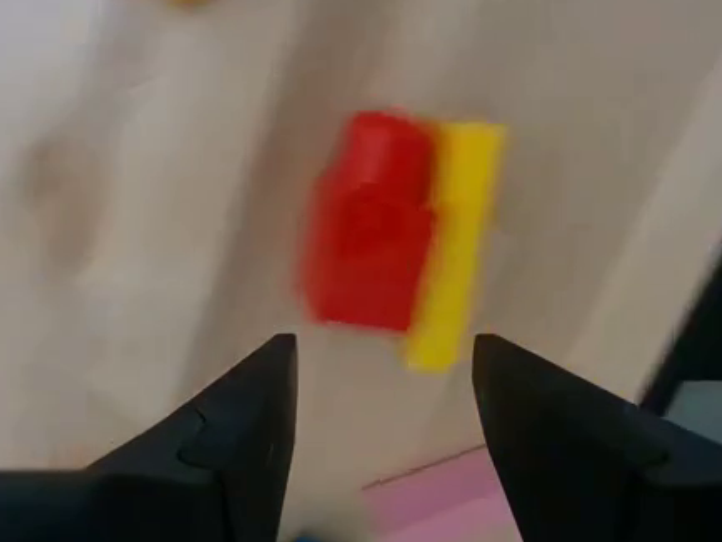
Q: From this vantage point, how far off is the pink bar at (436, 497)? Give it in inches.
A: Estimated at 8.7 inches.
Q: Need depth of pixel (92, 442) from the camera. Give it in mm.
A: About 174 millimetres from the camera.
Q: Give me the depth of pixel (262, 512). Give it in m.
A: The camera is 0.078 metres from pixel (262, 512).
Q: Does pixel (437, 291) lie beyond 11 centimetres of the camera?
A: Yes.
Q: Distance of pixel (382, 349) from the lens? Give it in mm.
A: Looks like 191 millimetres.
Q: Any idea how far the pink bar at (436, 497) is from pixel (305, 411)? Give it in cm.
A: Around 7.3 centimetres, point to point.
